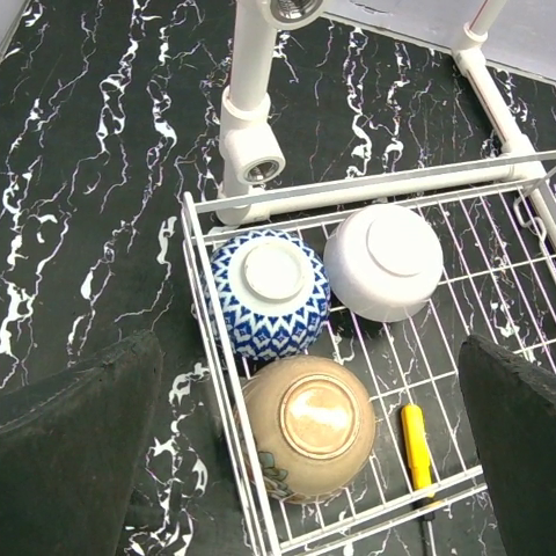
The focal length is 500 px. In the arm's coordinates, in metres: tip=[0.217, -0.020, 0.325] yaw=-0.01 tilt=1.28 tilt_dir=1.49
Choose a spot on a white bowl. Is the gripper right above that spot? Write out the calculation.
White bowl: pixel (381, 260)
Going straight down, the gripper lands at: (242, 418)
Error right in the image: about 0.113 m
Error up in the image: about 0.137 m
Image right, in the arm's axes = (cos(yaw), sin(yaw)) = (cos(-0.01), sin(-0.01)) = (1.000, -0.010)
Image up, in the arm's axes = (-sin(yaw), cos(yaw)) = (0.010, 1.000)
Move = error right * image right + error up * image up = 0.113 * (1.000, -0.010) + 0.137 * (0.010, 1.000) = (0.114, 0.136) m
New position = tip + move = (0.217, -0.020) + (0.114, 0.136) = (0.331, 0.116) m
Distance to move = sqrt(0.114^2 + 0.136^2) = 0.177 m
Lined up (within 0.02 m)? 0.177 >= 0.02, so no
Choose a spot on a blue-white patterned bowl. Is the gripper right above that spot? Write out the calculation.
Blue-white patterned bowl: pixel (269, 271)
Going straight down, the gripper lands at: (242, 418)
Error right in the image: about 0.019 m
Error up in the image: about 0.115 m
Image right, in the arm's axes = (cos(yaw), sin(yaw)) = (cos(-0.01), sin(-0.01)) = (1.000, -0.010)
Image up, in the arm's axes = (-sin(yaw), cos(yaw)) = (0.010, 1.000)
Move = error right * image right + error up * image up = 0.019 * (1.000, -0.010) + 0.115 * (0.010, 1.000) = (0.020, 0.115) m
New position = tip + move = (0.217, -0.020) + (0.020, 0.115) = (0.237, 0.095) m
Distance to move = sqrt(0.020^2 + 0.115^2) = 0.117 m
Lined up (within 0.02 m)? 0.117 >= 0.02, so no
